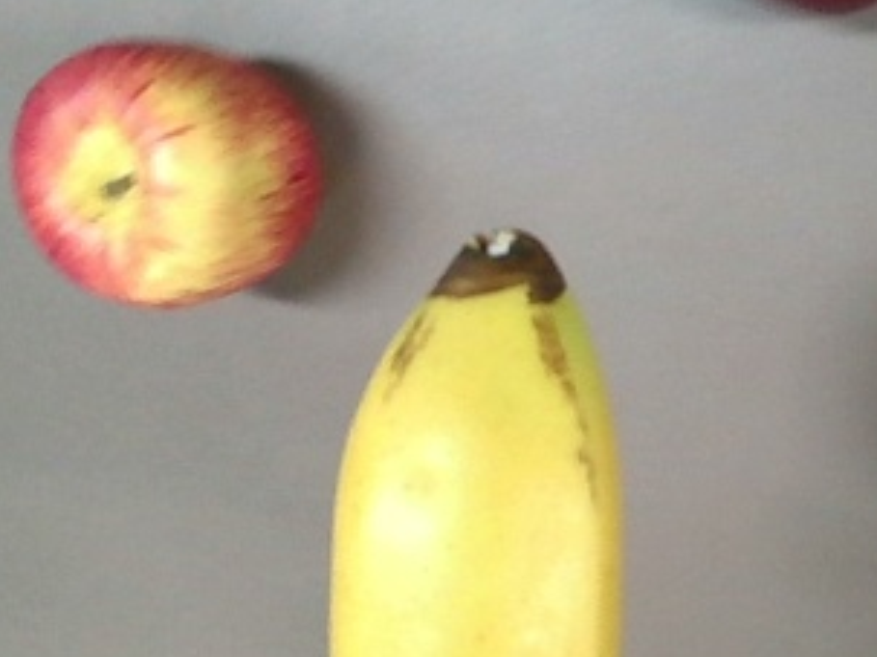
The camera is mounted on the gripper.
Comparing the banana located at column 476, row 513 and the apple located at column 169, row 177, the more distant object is the apple.
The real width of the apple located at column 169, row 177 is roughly 7.9 cm.
